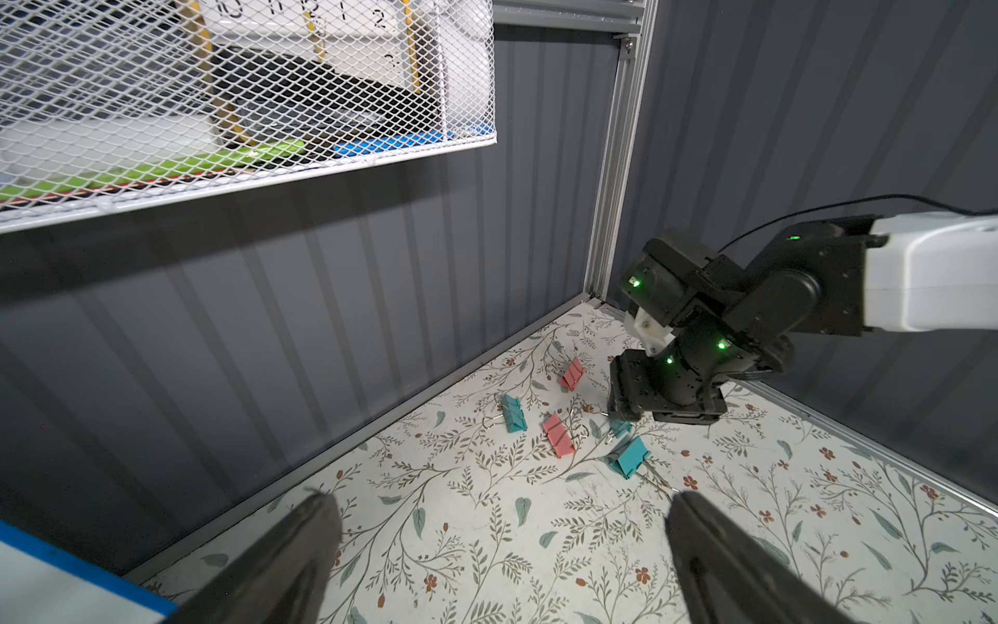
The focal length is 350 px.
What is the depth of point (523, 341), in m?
0.632
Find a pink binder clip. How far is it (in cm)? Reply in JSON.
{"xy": [573, 373], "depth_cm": 55.4}
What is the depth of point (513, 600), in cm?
33.8
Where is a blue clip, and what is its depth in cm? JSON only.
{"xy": [632, 456], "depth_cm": 44.0}
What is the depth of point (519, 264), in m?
0.615
